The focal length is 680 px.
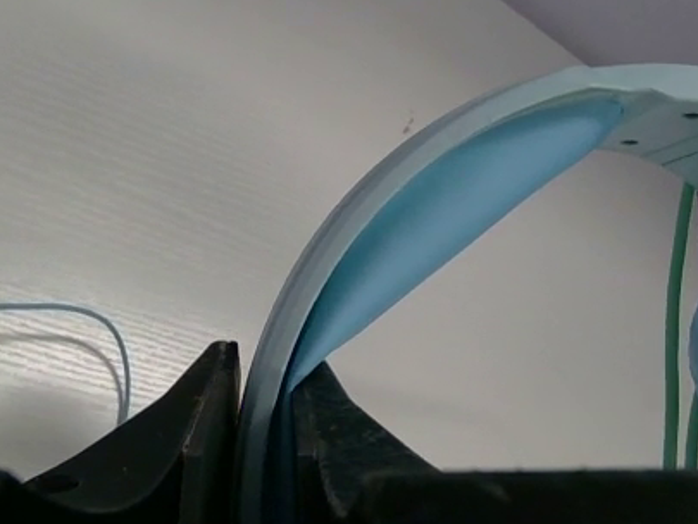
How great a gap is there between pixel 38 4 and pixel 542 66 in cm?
46.4

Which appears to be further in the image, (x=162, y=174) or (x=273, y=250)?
(x=273, y=250)

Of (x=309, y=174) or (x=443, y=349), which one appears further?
(x=443, y=349)

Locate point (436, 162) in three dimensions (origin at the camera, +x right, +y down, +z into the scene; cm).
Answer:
(1.6, -1.9, 13.0)

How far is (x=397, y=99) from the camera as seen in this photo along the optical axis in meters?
0.48

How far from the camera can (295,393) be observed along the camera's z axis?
11.0 cm

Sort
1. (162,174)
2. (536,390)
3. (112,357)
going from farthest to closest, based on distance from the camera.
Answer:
1. (536,390)
2. (162,174)
3. (112,357)

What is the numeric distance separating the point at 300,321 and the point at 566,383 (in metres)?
0.44

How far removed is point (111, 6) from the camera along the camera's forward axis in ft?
1.11

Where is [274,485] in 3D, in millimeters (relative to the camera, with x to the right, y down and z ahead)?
(-12, 37, 111)

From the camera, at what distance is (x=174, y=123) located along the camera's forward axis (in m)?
0.34

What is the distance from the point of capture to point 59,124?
299 mm

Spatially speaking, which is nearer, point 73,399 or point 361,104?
point 73,399

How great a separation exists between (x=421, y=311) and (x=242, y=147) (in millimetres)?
151

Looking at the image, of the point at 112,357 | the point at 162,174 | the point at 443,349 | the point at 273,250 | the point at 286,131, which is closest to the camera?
the point at 112,357

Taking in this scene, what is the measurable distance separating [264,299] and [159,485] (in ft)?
0.92

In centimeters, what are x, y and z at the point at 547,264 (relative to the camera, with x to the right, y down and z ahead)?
(15.4, 0.3, 54.3)

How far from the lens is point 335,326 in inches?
4.73

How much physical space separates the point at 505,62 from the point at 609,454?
13.01 inches

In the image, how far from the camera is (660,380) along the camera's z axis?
24.04 inches

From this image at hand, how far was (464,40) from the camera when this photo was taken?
0.56m

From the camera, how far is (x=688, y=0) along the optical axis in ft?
2.08

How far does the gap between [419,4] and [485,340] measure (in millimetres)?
264
